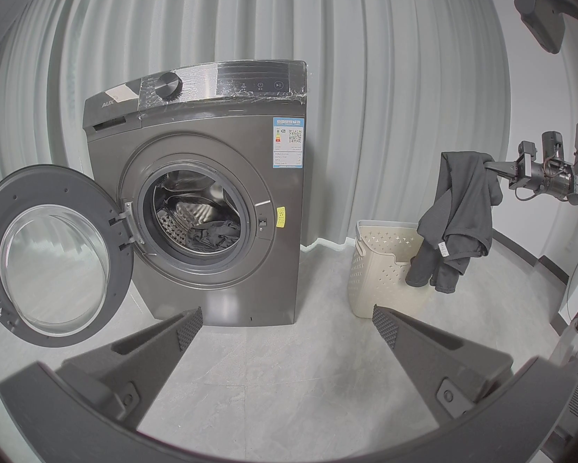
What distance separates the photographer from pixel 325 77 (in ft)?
2.352

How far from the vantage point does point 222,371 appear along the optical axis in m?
0.503

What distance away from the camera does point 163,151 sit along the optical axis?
344 millimetres

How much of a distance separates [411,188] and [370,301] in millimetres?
908

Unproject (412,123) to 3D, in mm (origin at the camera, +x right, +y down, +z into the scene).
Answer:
(746, -632, 855)

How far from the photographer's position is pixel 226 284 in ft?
1.770

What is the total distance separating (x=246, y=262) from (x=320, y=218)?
740 mm

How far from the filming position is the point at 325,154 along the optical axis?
961 mm

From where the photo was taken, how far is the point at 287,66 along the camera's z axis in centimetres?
28.3

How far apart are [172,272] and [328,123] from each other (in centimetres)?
99.1

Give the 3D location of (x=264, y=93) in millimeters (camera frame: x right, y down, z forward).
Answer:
(-47, -270, 298)

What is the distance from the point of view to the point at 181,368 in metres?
0.485

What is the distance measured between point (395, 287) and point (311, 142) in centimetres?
75.9

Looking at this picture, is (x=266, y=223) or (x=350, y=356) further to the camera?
(x=350, y=356)

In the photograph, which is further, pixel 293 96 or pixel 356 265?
pixel 356 265

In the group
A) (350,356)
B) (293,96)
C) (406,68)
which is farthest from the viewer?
(406,68)

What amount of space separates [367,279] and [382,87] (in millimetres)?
983

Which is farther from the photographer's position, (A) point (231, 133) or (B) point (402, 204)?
(B) point (402, 204)

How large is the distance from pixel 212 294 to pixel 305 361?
39.0cm

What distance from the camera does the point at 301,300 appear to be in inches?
31.74

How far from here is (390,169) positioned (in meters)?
1.034

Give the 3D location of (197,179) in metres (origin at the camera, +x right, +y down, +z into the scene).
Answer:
(-0.359, -0.202, 0.644)

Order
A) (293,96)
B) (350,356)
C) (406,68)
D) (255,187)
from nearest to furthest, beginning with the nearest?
1. (293,96)
2. (255,187)
3. (350,356)
4. (406,68)
